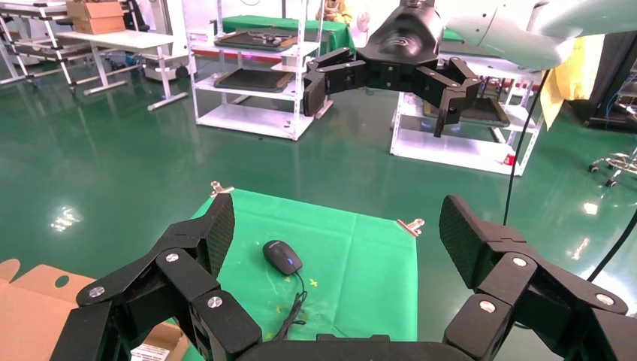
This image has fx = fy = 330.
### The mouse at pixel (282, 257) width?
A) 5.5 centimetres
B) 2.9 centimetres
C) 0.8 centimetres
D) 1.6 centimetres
A)

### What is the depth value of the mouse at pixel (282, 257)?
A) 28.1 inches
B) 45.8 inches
A)

